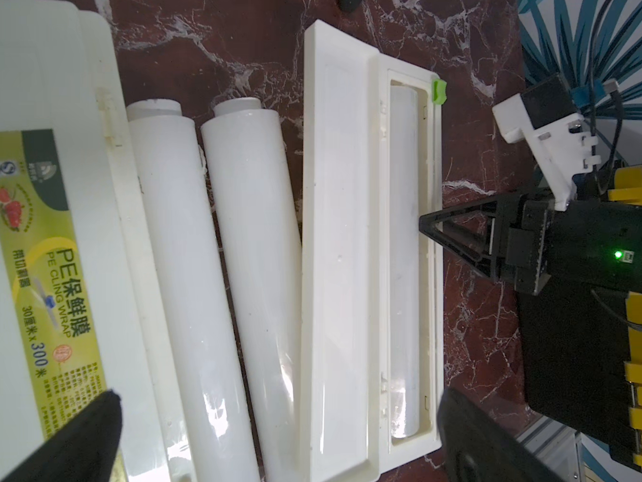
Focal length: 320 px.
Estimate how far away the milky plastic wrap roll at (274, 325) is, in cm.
23.9
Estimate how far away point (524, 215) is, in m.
0.23
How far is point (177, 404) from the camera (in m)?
0.19
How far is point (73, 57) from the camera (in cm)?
16.7
